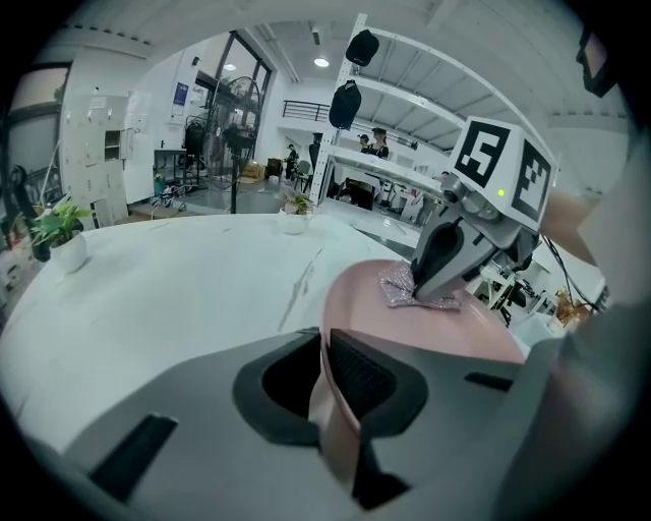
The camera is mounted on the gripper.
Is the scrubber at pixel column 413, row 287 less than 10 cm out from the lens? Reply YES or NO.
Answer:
NO
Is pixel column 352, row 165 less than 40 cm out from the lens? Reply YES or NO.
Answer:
NO
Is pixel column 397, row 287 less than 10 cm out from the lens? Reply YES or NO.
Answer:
NO
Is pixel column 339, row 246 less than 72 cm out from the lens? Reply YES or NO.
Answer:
YES
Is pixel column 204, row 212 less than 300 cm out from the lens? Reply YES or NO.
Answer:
YES
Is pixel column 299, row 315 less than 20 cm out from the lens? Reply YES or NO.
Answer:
YES
